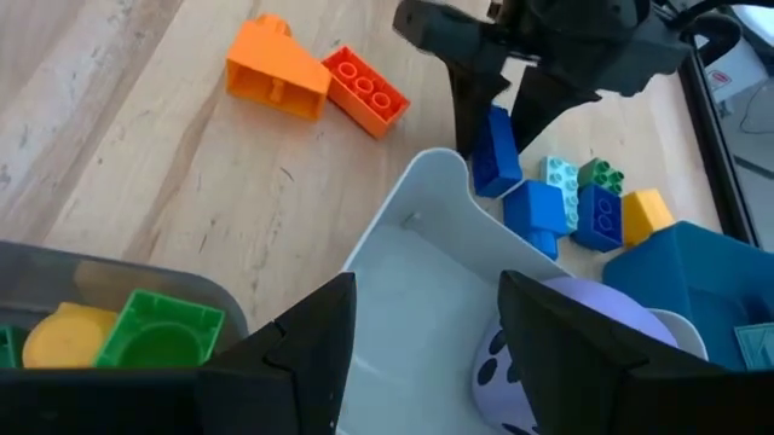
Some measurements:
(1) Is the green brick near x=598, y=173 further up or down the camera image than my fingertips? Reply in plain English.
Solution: The green brick near x=598, y=173 is further up in the camera image.
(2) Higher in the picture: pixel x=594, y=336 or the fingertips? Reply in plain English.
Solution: The fingertips are higher in the picture.
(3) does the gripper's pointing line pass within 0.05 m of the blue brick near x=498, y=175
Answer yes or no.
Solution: No.
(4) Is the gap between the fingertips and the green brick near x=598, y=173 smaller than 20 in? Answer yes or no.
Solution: Yes.
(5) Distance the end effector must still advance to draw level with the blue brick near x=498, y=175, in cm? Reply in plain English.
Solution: The forward distance from the fingertips along the approach axis to the blue brick near x=498, y=175 is 17.6 cm.
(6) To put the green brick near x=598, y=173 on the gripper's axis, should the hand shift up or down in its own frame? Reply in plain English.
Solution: In the end effector's frame, the vertical direction toward the green brick near x=598, y=173 is down.
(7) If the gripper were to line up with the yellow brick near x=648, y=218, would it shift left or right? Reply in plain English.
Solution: Aligning the TCP with the yellow brick near x=648, y=218 requires a shift to the right.
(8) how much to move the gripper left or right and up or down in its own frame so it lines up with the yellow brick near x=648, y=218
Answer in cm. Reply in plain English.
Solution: To center the yellow brick near x=648, y=218 on the tool axis, the gripper moves 20.1 cm to the right and 5.5 cm down.
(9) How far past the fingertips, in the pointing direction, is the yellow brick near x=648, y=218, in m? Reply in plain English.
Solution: Measured along the approach axis, the fingertips are short of the yellow brick near x=648, y=218 by 0.202 m.
